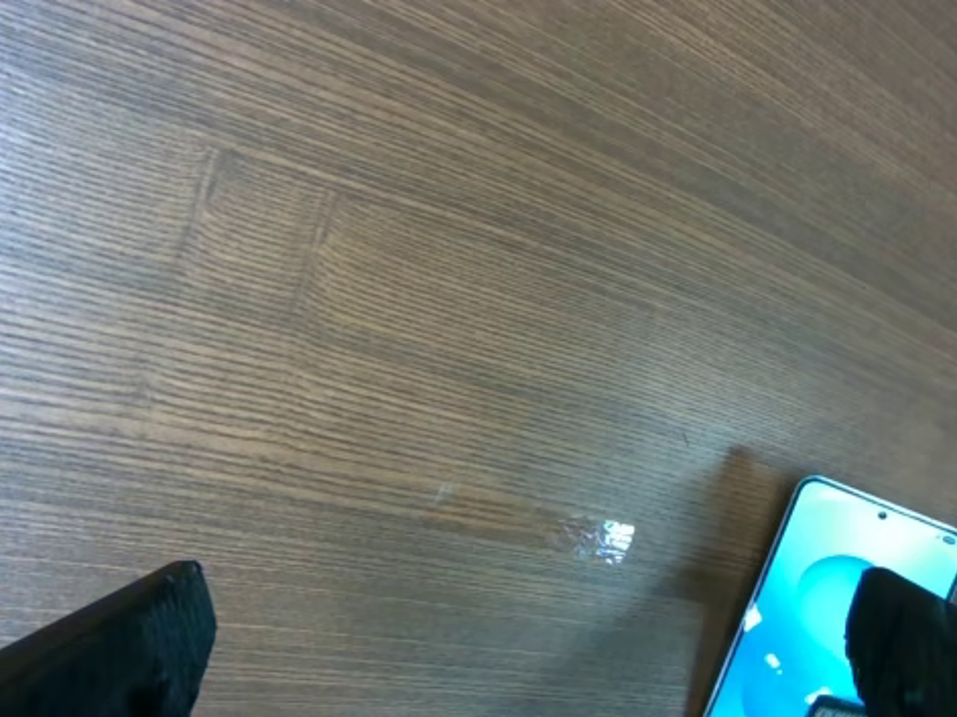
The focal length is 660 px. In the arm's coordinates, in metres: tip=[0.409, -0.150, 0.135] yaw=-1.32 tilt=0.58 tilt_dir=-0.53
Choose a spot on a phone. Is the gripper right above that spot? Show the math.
Phone: pixel (846, 535)
Going straight down, the gripper lands at: (360, 439)
Gap right in the image ≈ 0.217 m
Gap up in the image ≈ -0.055 m
Image right, in the arm's axes = (cos(yaw), sin(yaw)) = (cos(-1.32), sin(-1.32)) = (0.248, -0.969)
Image up, in the arm's axes = (-sin(yaw), cos(yaw)) = (0.969, 0.248)
Move = gap right · image right + gap up · image up = 0.217 · (0.248, -0.969) + (-0.055) · (0.969, 0.248) = (0.001, -0.224) m
New position = tip + move = (0.409, -0.150) + (0.001, -0.224) = (0.410, -0.374) m
Distance to move = √(0.001² + (-0.224)²) = 0.224 m
Lined up (within 0.02 m)? 0.224 ≥ 0.02, so no
